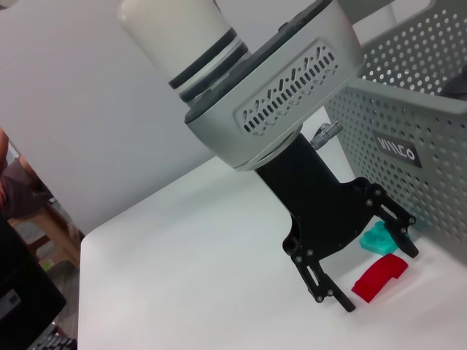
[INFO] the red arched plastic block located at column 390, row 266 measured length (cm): 4.6
